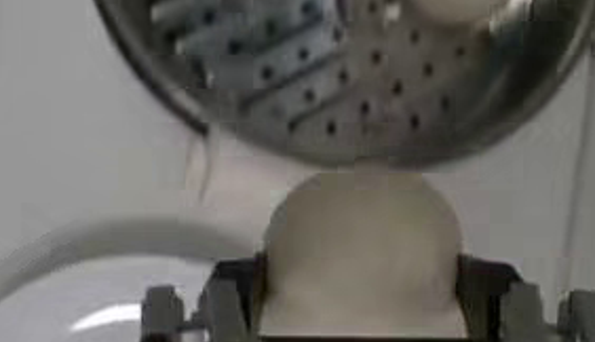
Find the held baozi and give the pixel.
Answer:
(361,245)

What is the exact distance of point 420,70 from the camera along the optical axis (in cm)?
42.0

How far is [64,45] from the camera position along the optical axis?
1.682 feet

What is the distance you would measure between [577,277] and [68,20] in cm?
46.2

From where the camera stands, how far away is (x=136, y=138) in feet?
1.724

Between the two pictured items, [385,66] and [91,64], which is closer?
[385,66]

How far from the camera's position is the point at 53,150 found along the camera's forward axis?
51.3cm

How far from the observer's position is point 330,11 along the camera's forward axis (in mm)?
406

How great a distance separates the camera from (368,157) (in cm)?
40.9

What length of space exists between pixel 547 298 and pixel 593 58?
219 millimetres

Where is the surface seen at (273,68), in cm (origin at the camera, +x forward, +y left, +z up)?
(40.0, 1.4, 6.0)

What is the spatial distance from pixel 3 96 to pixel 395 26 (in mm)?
288

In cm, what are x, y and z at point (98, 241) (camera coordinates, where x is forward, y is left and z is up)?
(52.0, 14.6, -5.1)

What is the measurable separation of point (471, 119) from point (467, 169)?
19.5cm

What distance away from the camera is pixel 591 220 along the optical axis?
0.582m

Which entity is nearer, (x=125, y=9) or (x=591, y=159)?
(x=125, y=9)

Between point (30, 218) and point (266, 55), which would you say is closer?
point (266, 55)

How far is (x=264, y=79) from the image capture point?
1.310 feet
